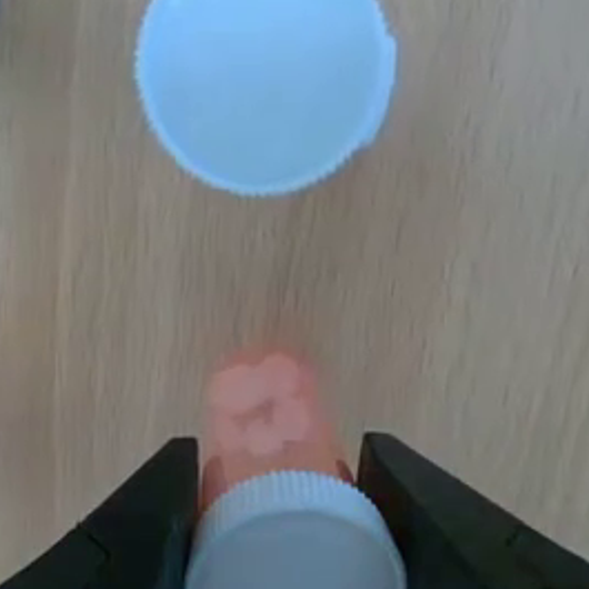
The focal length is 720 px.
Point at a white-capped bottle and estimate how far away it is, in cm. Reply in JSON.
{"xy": [265, 61], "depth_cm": 7.3}
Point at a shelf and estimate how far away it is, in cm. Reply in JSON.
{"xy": [550, 232], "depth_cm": 13.8}
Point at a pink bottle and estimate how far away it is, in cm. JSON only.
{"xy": [276, 543], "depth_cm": 7.9}
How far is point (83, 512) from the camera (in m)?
0.170
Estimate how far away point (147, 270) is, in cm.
15.0
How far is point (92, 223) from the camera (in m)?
0.149
